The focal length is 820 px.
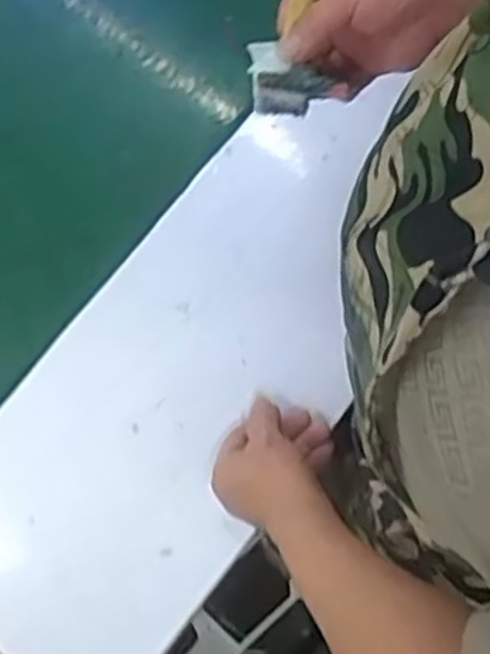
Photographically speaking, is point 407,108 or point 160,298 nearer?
point 407,108

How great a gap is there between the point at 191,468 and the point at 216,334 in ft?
0.394

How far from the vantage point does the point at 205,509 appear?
749 mm

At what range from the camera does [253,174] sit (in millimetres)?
778

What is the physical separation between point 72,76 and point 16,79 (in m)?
0.060

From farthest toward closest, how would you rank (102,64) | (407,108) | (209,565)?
1. (102,64)
2. (209,565)
3. (407,108)

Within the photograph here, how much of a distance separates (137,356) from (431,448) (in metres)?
0.485

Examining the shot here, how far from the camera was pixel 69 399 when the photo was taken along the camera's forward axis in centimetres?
76.8

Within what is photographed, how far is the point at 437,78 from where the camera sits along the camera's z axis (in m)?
0.418

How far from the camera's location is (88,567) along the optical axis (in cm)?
75.1

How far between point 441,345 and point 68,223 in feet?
2.140

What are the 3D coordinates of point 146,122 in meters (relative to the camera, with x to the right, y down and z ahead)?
(-0.107, -0.222, 0.883)

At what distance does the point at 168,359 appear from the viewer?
76.8 centimetres

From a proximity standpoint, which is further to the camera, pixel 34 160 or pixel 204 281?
pixel 34 160

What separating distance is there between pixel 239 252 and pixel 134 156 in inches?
7.71

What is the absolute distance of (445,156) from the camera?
0.344 metres

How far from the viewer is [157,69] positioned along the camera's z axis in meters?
0.877

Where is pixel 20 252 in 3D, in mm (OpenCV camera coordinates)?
(-233, -80, 873)

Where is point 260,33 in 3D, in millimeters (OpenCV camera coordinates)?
(16, -320, 868)

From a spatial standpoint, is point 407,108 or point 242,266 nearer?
point 407,108

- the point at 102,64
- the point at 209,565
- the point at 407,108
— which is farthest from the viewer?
the point at 102,64

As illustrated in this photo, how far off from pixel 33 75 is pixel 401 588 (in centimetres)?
64.5

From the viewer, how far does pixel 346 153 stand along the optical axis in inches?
30.42
